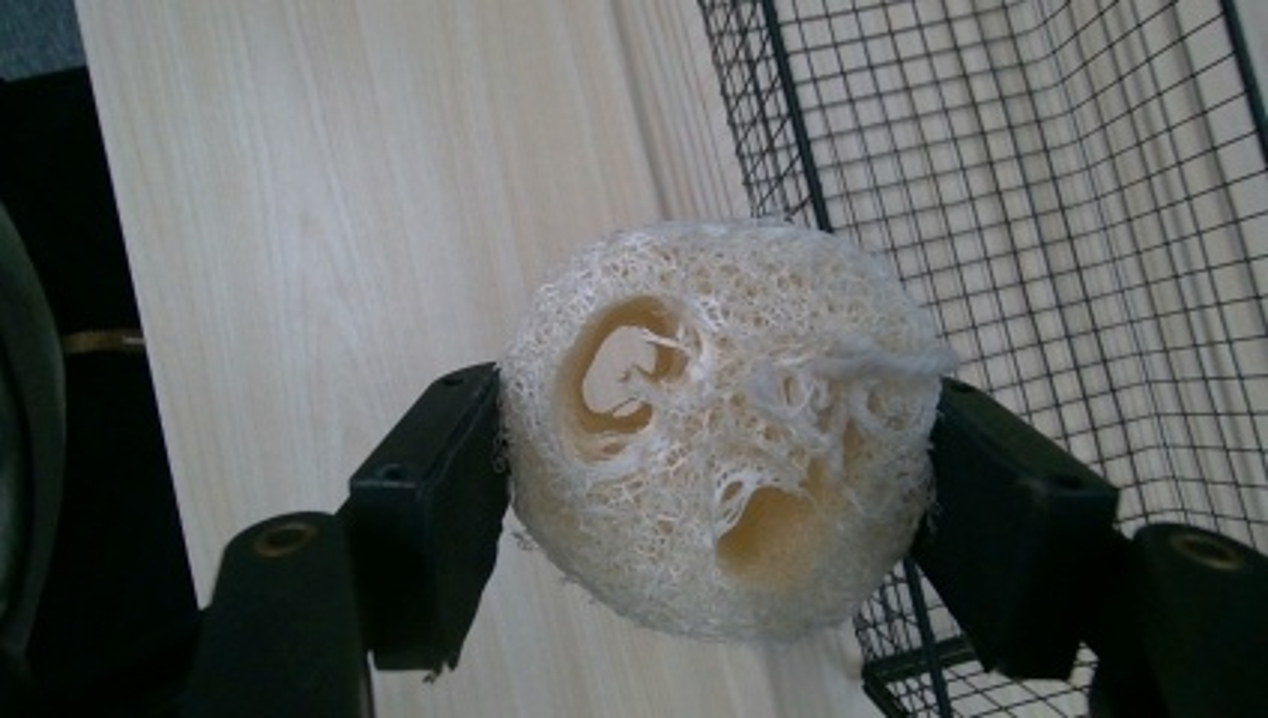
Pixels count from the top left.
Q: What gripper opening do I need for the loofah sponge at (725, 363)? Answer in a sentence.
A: It's about 2.3 inches across.
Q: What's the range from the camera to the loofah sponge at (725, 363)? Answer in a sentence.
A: It's roughly 3.2 inches from the lens.
